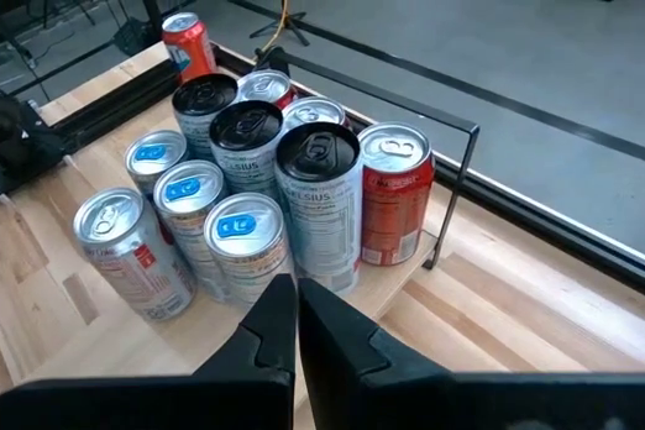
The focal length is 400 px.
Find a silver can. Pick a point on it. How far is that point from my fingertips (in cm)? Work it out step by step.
Where the fingertips would meet: at (304, 291), depth ~ 10.9 cm
Silver can: at (155, 153), depth ~ 31.4 cm
Forward = object depth - fingertip depth = 31.4 - 10.9 = 20.5 cm
Right of the fingertips ~ -9.7 cm
Down from the fingertips ~ -7.3 cm
Straight-line distance = sqrt(forward**2 + right**2 + down**2) = sqrt(20.5**2 + (-9.7)**2 + (-7.3)**2) = 23.8 cm
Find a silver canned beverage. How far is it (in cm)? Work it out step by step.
Position in the image: (246, 227)
Opposite edges: (217, 261), (284, 228)
Apparent size = sqrt((284 - 217)**2 + (261 - 228)**2) = 75 px
Physical size ~ 4.7 cm
Depth = focal length * physical size / apparent size = 400 * 4.7 / 75 = 25.1 cm
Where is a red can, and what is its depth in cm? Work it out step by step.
Position in the image: (185, 36)
Opposite edges: (168, 51), (208, 39)
Apparent size = sqrt((208 - 168)**2 + (51 - 39)**2) = 42 px
Physical size ~ 6.3 cm
Depth = focal length * physical size / apparent size = 400 * 6.3 / 42 = 60.0 cm
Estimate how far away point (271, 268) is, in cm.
25.8
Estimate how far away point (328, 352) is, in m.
0.073
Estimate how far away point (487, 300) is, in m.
0.379
